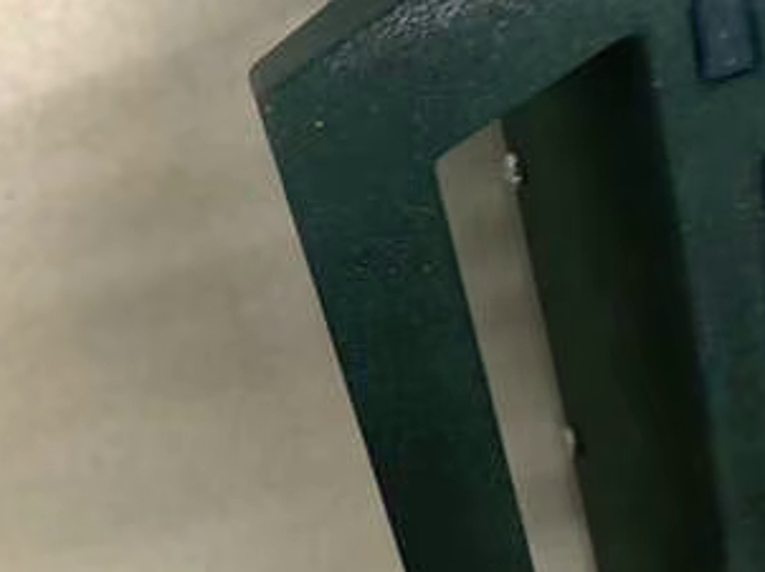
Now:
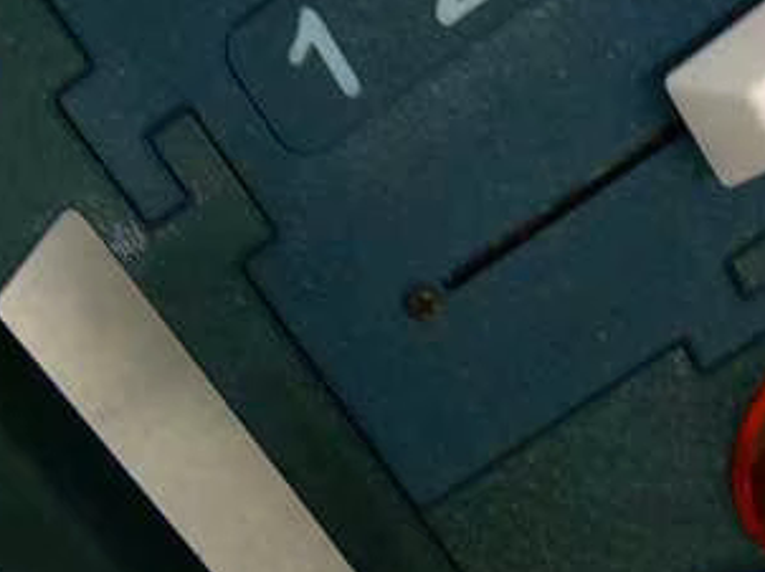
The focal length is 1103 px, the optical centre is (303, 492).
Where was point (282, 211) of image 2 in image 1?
moved
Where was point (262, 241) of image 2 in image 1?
moved
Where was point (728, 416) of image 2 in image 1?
moved
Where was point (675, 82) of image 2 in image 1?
moved
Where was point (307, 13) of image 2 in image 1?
moved
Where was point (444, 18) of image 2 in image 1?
moved
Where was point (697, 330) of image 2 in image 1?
moved
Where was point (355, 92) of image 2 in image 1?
moved
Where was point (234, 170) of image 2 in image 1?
moved
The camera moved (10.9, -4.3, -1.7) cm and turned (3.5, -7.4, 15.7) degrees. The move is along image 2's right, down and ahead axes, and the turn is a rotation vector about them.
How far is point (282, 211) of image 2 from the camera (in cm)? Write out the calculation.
Match in image 1: it moved, so can't triangulate
Estimated depth ~ 11.7 cm
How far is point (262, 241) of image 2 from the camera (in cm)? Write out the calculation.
Match in image 1: it moved, so can't triangulate
Estimated depth ~ 11.8 cm
